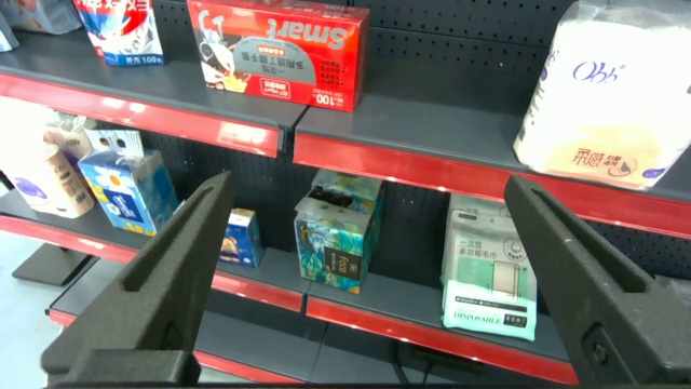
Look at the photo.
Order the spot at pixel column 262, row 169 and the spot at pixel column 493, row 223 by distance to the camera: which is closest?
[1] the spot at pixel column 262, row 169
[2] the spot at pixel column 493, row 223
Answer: 2
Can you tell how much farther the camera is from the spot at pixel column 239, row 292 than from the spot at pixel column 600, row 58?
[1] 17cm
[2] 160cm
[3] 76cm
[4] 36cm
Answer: 4
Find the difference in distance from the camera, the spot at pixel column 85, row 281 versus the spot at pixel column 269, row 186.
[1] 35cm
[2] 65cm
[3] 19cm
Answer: 3
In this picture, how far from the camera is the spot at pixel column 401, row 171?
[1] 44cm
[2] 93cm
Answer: 1
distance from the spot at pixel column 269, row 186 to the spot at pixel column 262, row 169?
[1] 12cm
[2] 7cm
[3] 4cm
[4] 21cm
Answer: 3
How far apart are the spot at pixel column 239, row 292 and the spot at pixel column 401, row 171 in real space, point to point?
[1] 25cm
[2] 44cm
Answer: 2
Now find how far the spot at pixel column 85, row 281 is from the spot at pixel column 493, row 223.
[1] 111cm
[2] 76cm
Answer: 1
